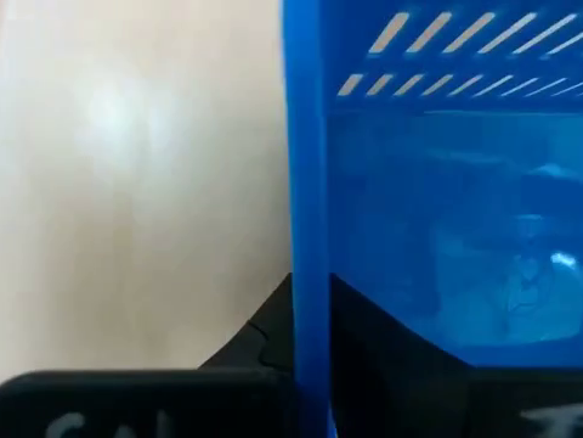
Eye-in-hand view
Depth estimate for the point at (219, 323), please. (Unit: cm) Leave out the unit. 11
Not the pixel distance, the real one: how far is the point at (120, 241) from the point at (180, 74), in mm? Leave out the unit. 47
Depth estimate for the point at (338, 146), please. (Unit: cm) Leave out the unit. 12
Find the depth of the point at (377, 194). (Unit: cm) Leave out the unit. 12
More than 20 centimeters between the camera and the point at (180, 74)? no
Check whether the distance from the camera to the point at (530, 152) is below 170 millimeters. yes
